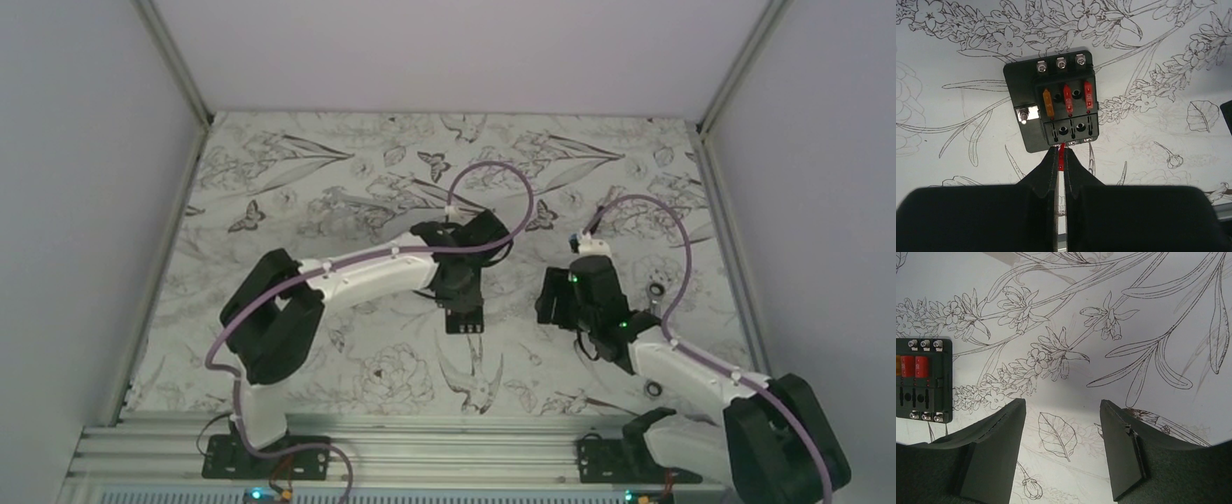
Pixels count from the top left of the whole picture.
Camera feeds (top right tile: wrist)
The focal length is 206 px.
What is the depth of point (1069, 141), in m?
0.192
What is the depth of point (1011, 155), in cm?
20.4
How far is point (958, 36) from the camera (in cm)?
14.7
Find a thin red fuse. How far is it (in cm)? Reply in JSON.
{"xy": [1062, 158], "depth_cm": 12.0}
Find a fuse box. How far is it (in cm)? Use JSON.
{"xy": [1054, 108], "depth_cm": 16.1}
